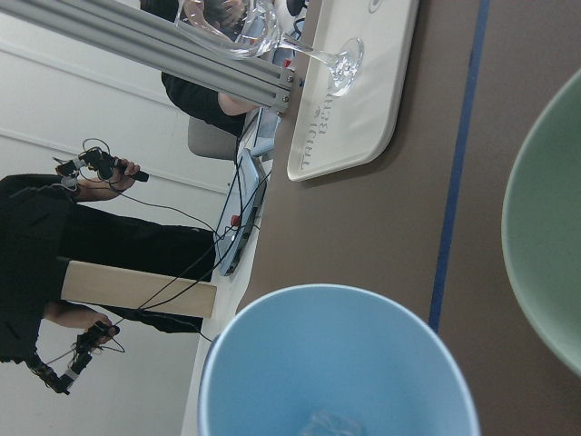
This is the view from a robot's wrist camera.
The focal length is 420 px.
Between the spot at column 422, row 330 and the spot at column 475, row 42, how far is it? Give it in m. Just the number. 0.242
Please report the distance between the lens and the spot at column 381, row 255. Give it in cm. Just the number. 35.2
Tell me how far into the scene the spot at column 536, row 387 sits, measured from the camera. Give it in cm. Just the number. 20.9
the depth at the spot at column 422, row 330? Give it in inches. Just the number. 6.3
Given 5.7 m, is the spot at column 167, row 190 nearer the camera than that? yes
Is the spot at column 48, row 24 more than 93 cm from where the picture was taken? no
